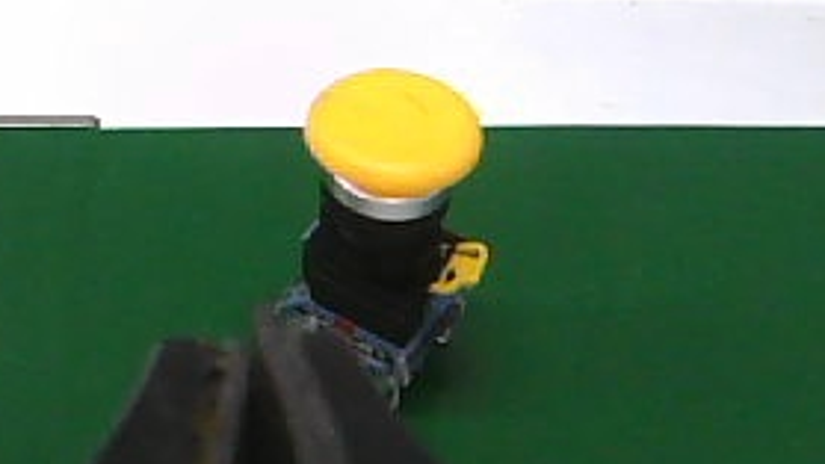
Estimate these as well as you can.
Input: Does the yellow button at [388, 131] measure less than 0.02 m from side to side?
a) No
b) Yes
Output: a)
